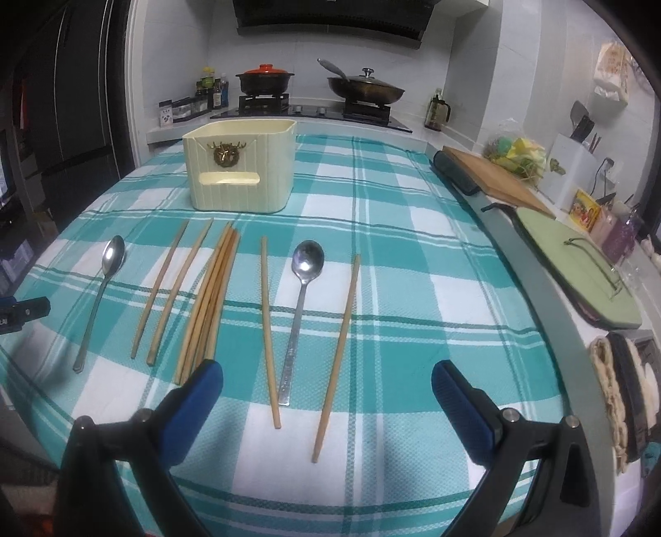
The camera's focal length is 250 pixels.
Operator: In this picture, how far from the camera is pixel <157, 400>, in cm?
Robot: About 15.8 cm from the camera.
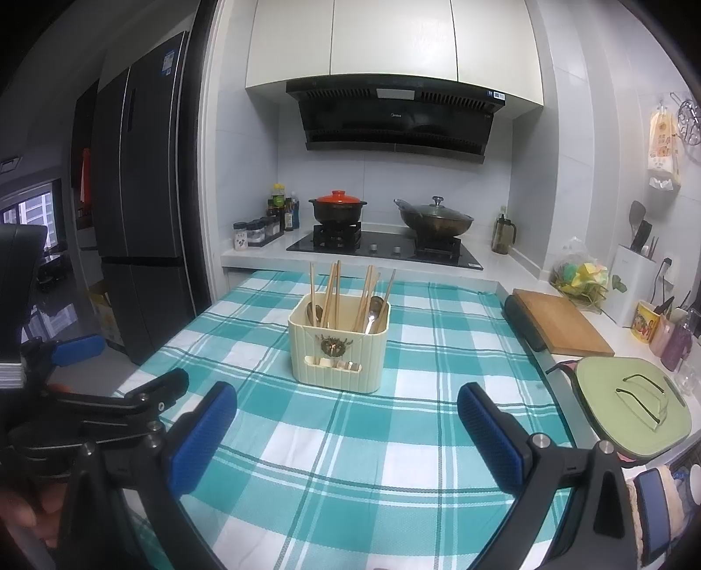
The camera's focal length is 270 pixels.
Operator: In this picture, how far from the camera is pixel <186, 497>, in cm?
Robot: About 23.4 cm from the camera.
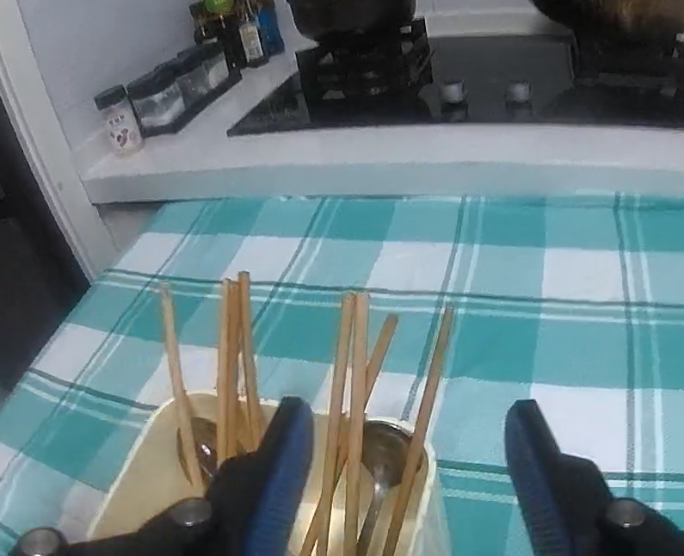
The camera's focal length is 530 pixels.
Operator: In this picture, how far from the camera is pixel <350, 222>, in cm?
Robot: About 60.3 cm from the camera.
